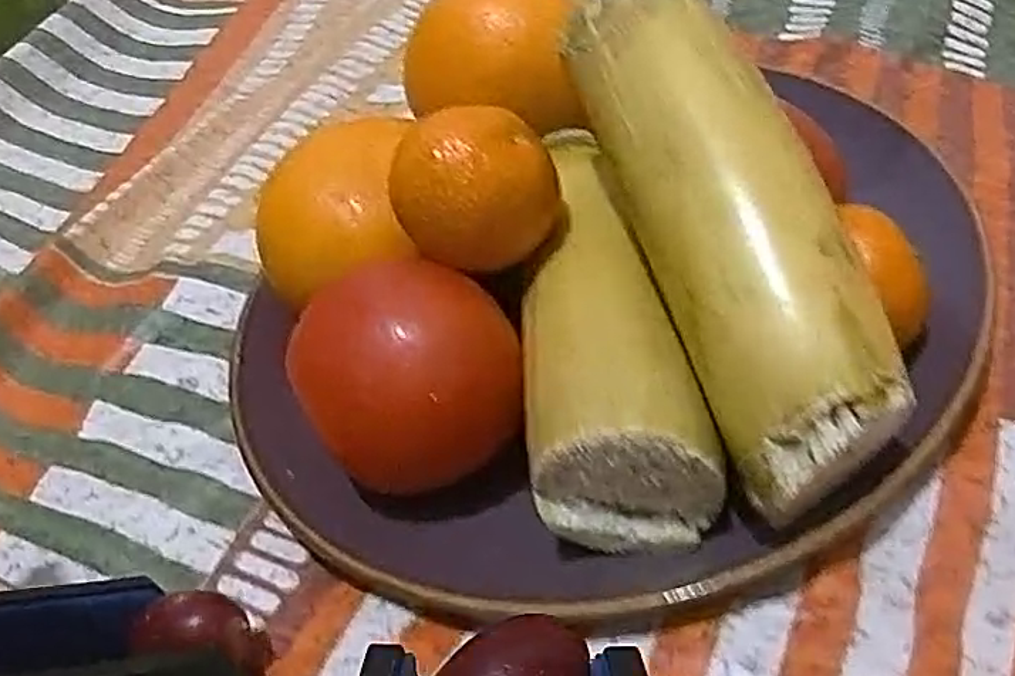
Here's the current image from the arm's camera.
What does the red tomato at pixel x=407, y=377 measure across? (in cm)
4.5 centimeters

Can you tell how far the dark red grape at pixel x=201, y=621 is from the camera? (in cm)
16.2 centimeters

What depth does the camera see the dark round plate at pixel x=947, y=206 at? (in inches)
7.3 inches

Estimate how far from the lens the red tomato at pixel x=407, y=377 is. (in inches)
6.6 inches

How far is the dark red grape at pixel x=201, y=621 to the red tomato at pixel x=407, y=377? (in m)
0.062 meters

